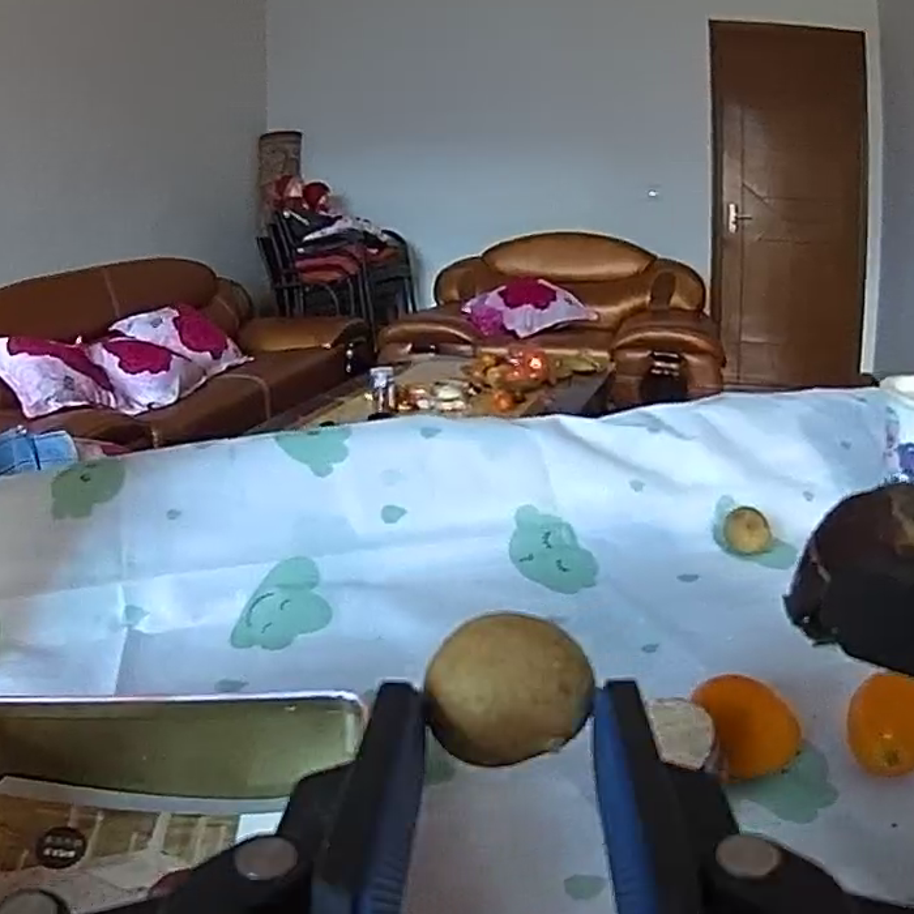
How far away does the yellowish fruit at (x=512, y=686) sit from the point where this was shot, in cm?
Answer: 11.8 cm, roughly.
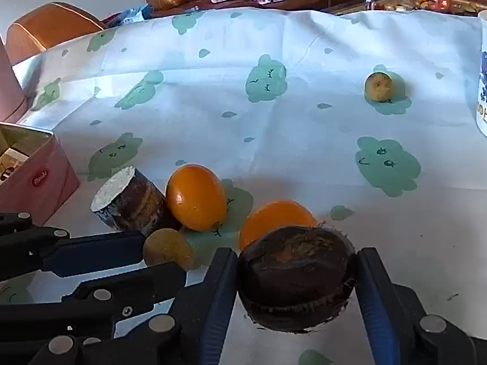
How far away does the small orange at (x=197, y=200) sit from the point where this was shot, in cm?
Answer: 18.5 cm, roughly.
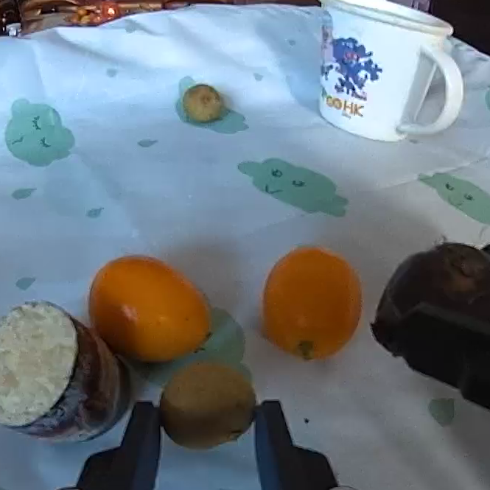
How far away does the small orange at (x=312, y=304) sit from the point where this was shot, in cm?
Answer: 14.5 cm, roughly.
